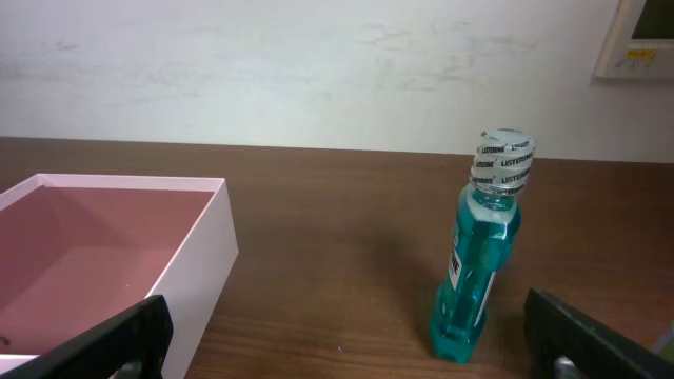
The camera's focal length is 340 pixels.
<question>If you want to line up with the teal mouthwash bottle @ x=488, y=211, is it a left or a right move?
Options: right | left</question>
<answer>right</answer>
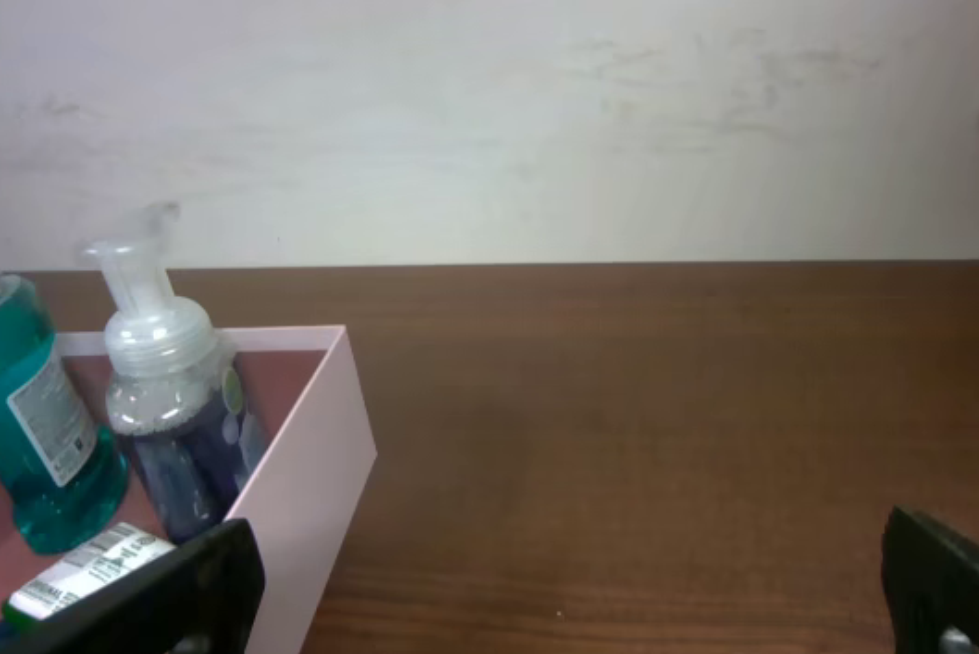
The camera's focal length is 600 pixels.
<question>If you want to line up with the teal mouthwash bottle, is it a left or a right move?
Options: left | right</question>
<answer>left</answer>
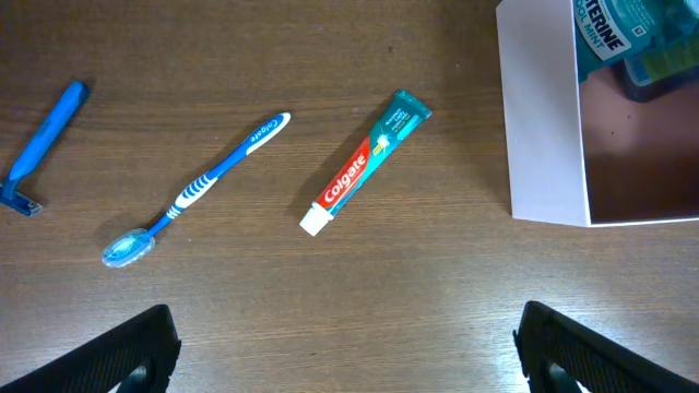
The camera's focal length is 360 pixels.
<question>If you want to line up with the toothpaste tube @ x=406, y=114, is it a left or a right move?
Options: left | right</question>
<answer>right</answer>
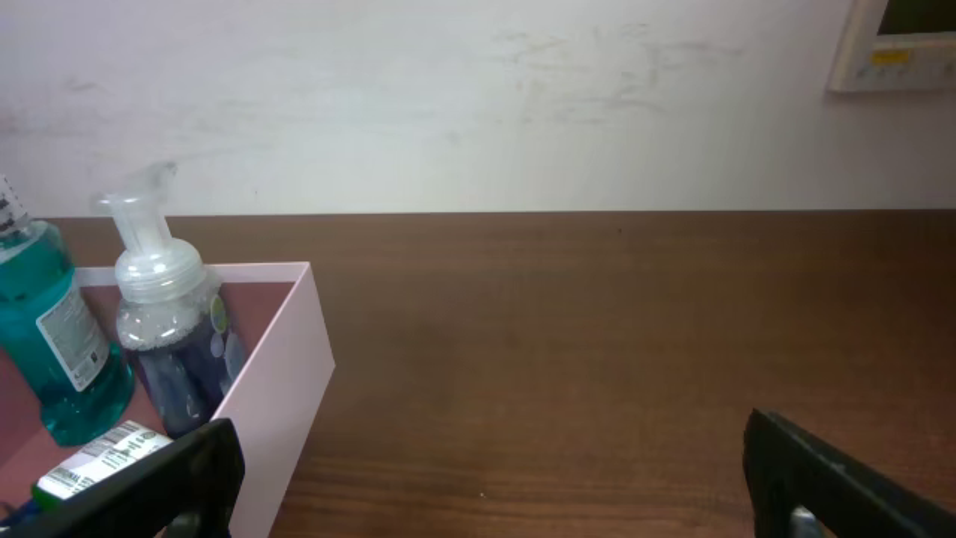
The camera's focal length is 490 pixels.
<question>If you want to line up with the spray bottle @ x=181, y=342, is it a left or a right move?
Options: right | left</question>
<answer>left</answer>
